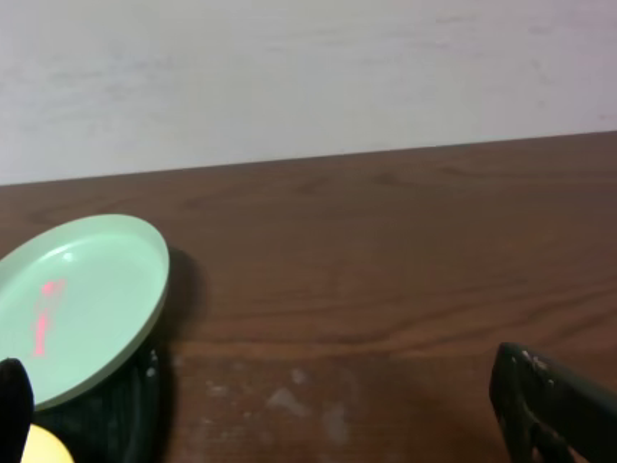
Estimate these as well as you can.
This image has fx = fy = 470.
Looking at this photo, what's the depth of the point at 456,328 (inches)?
13.6 inches

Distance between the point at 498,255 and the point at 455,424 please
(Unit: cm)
18.1 centimetres

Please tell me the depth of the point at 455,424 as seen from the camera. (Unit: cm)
28.0 centimetres

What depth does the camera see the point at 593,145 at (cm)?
59.1 centimetres

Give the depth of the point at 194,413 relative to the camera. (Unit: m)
0.290 metres

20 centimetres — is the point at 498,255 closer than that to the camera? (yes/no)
No

